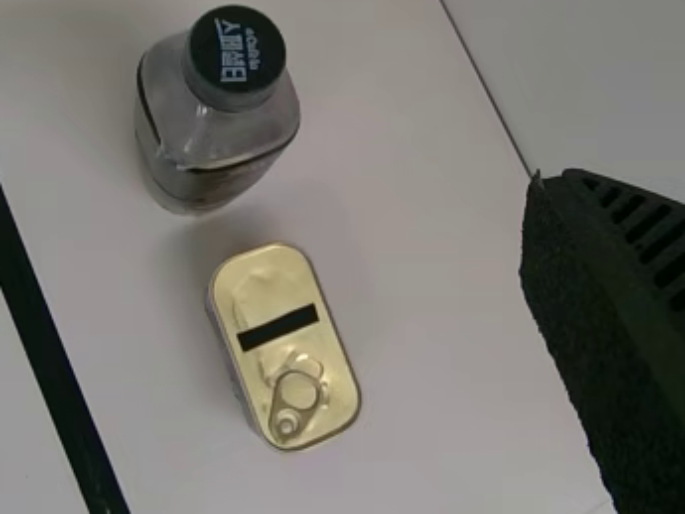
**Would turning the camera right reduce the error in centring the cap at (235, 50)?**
no

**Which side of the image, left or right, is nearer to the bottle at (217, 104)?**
left

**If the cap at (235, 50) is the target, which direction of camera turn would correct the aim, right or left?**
left

